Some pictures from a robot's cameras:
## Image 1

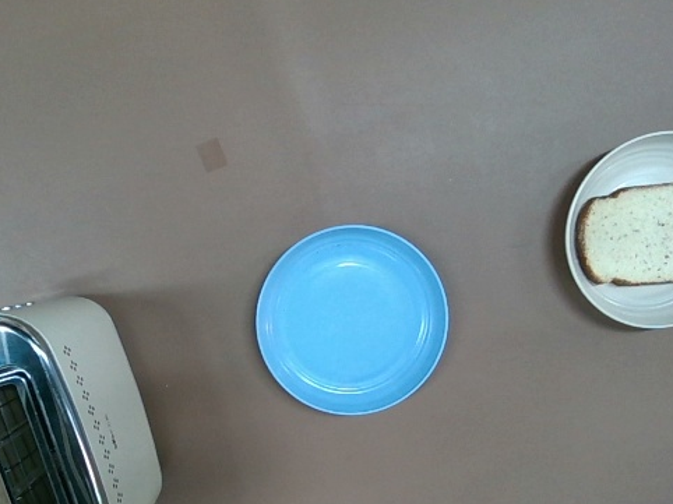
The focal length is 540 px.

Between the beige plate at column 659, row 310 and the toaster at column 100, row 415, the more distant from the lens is the beige plate.
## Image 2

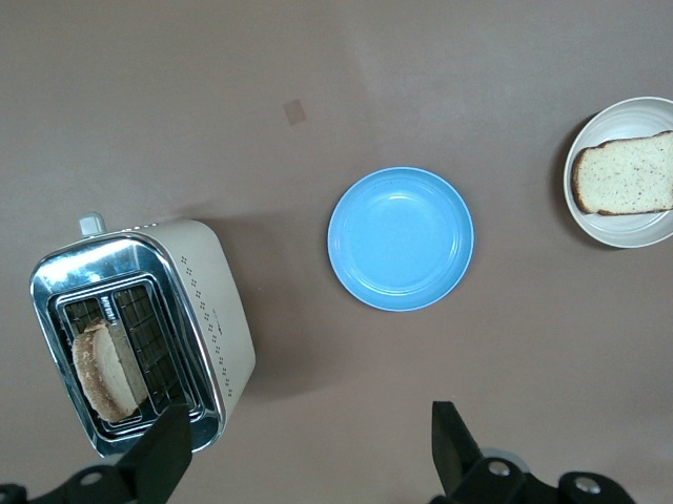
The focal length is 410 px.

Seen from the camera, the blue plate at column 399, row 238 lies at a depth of 567 millimetres.
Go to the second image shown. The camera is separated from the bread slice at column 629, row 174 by 546 millimetres.
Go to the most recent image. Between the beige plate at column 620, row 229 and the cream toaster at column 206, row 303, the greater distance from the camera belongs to the beige plate.
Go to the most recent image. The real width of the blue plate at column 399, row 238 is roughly 200 millimetres.
